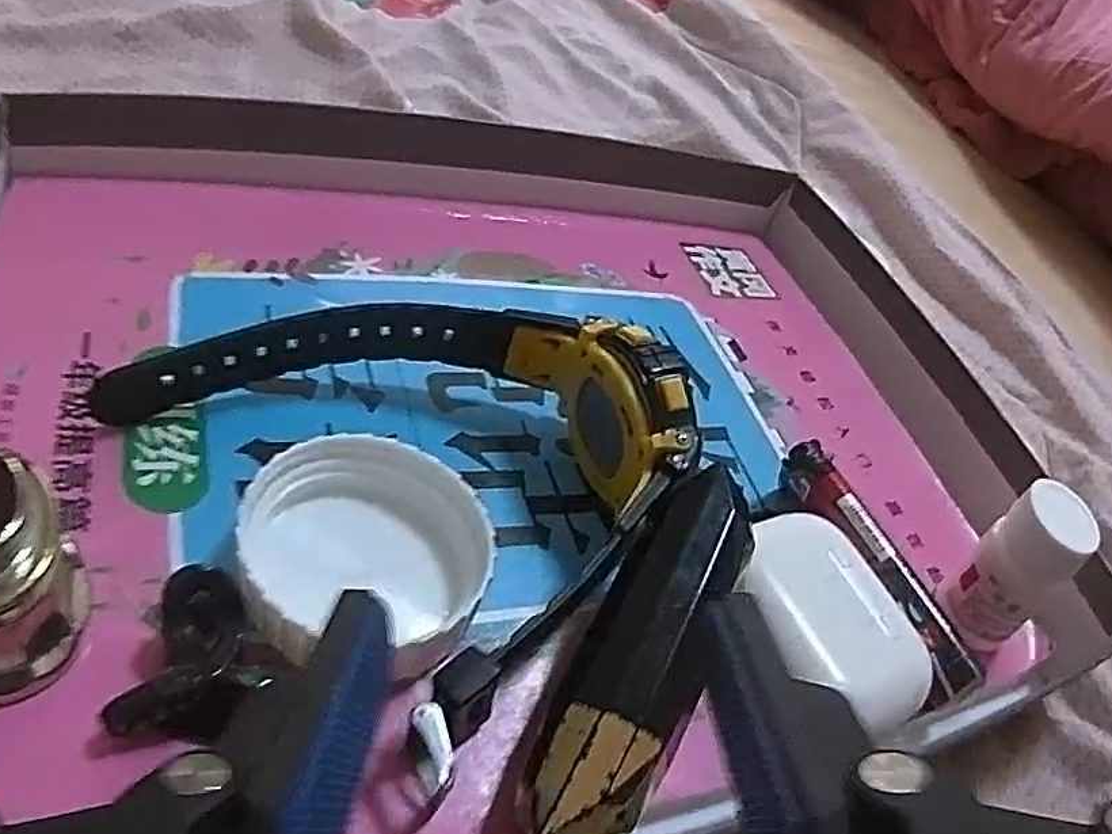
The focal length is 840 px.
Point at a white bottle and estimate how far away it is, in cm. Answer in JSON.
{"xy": [1039, 545], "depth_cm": 18.3}
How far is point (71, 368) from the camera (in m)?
0.181
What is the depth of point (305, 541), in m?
0.156
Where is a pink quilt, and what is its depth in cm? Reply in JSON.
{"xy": [1061, 31], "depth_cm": 58.5}
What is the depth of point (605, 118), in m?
0.400
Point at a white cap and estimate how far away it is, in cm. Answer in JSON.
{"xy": [353, 509], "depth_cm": 16.5}
